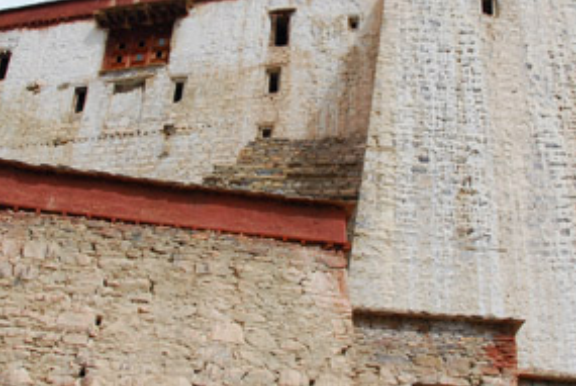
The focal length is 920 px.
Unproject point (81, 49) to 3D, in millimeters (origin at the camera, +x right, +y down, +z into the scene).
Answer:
(-4897, -3418, 21814)

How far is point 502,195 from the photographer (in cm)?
1342

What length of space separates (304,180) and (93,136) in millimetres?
7009

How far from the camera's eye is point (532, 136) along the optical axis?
14.1 m

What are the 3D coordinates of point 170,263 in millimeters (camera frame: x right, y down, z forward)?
(-1207, 723, 9609)

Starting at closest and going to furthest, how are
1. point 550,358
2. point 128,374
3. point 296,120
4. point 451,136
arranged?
point 128,374 < point 550,358 < point 451,136 < point 296,120

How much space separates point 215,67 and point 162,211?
424 inches

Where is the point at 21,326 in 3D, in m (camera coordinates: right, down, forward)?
(-2.55, 1.27, 8.99)

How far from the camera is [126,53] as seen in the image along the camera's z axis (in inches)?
848

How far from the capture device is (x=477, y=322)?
32.2 feet

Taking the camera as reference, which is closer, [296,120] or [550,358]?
[550,358]

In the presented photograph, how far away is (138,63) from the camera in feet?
69.6

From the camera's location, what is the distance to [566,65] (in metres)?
15.0

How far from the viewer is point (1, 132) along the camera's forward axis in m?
21.1

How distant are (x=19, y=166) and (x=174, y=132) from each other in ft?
31.8

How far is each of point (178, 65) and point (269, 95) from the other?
8.46ft

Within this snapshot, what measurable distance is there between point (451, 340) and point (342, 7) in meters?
12.1

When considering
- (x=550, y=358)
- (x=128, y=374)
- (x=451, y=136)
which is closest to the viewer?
(x=128, y=374)

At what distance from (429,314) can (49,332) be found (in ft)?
12.8

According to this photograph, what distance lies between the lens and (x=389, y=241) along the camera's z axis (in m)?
12.7

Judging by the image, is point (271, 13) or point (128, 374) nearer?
point (128, 374)

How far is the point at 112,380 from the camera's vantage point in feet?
28.9

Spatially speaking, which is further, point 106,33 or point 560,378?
point 106,33
